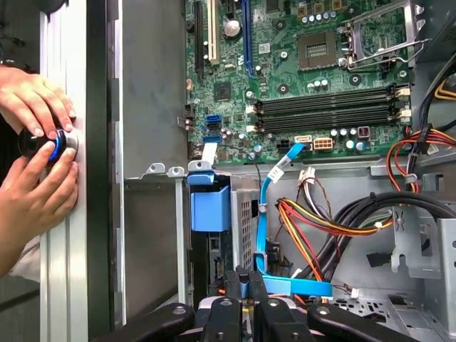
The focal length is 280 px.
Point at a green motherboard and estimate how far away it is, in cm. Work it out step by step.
Pixel: (286, 96)
Edge pixels: (187, 81), (408, 81)
Span in pixels = 408 - 187 = 221 px
True span ~ 24.4 cm
Depth = focal length * true span / span in pixels = 280 * 24.4 / 221 = 30.9 cm
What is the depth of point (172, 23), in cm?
33.8
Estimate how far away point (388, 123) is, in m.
0.28
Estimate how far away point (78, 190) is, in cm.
42.8
